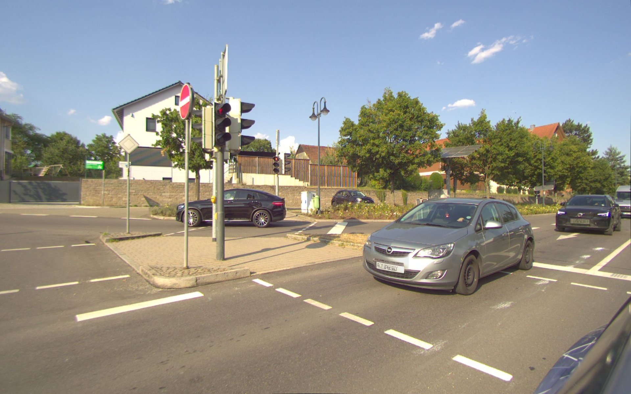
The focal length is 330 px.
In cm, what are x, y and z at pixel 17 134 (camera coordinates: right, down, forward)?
(-5257, -1016, 5839)

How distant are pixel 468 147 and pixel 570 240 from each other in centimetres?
1379

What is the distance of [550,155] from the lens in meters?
32.3

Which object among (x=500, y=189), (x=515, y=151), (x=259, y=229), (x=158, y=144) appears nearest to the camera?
(x=259, y=229)

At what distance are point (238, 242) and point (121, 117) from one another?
3179 cm

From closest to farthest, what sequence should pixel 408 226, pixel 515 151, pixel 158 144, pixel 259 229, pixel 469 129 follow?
pixel 408 226 < pixel 259 229 < pixel 158 144 < pixel 515 151 < pixel 469 129

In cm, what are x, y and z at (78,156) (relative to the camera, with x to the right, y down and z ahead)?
(-3706, -569, 5199)

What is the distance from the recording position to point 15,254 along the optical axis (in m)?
7.26

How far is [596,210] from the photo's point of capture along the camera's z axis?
13047 millimetres

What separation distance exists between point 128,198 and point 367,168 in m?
19.8

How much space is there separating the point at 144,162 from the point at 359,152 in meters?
22.8

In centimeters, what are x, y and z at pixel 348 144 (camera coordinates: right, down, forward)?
(251, -317, 2216)

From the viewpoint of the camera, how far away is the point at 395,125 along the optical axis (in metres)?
19.5

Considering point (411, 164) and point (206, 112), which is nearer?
point (206, 112)

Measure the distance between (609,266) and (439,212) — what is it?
3.65 meters

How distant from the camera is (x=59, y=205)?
77.8ft

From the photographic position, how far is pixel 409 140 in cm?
2018

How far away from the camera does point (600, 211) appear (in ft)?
42.6

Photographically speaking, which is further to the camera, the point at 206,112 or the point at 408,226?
the point at 206,112

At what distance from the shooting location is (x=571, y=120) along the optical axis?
205 ft

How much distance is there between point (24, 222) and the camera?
13.6m

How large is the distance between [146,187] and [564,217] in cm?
2859

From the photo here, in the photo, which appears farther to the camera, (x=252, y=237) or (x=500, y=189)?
(x=500, y=189)
